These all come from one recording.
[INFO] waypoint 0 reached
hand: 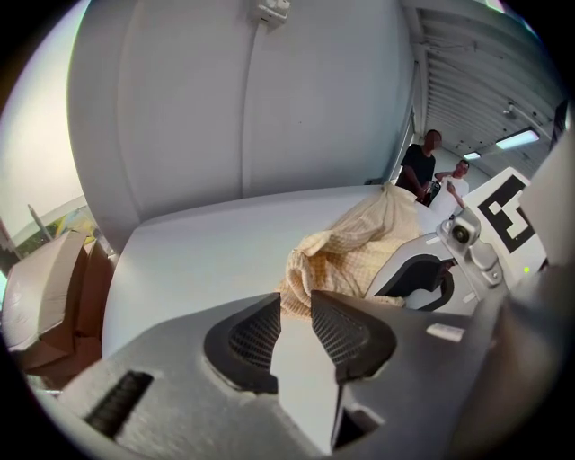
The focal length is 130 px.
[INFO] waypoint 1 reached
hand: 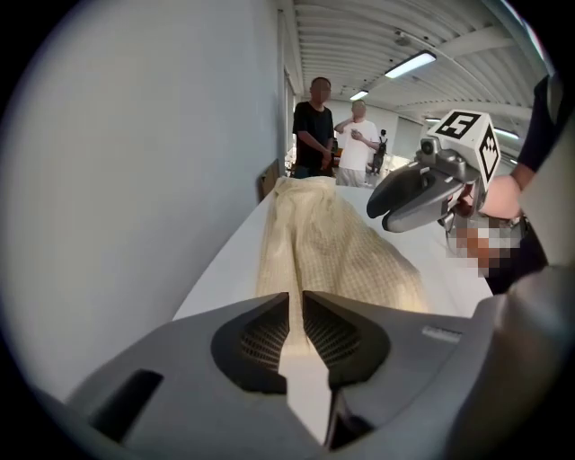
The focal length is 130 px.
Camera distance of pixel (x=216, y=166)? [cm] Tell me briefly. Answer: Maybe 35.6 cm.
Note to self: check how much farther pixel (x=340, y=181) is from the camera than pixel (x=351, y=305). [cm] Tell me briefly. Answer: 175.2 cm more distance.
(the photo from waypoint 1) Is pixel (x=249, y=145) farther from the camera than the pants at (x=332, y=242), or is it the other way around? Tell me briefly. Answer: Pixel (x=249, y=145) sits farther back.
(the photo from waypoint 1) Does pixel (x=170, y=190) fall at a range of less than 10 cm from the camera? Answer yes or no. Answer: No
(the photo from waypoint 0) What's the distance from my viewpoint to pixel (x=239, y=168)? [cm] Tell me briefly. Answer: 32.4 cm.
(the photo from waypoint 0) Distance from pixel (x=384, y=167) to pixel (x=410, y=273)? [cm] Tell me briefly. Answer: I'd say 157.6 cm.
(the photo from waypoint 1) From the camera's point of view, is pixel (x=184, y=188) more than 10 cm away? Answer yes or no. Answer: Yes
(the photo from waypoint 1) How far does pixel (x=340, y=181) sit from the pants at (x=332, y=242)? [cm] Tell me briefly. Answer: It's about 184.4 cm.
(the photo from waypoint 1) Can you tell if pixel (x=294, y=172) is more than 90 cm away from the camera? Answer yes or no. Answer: Yes
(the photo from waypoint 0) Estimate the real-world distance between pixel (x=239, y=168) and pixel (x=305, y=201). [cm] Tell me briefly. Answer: The distance is about 20.3 cm.
